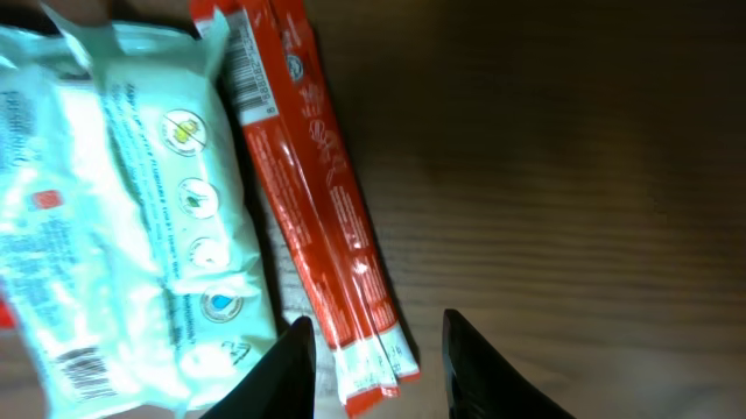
If the image were flipped so that left becomes right, which side of the barcode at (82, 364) would the slim red stick packet at (275, 85) be on, left or right?
[A] left
[B] right
A

If the barcode and the slim red stick packet at (275, 85) got mixed up and traded places, where would the barcode sit relative to the slim red stick packet at (275, 85) afterward, left or right?
[A] right
[B] left
A

Which of the barcode or the slim red stick packet at (275, 85) has the larger y coordinate if y increases upward in the image?
[A] the barcode
[B] the slim red stick packet
B

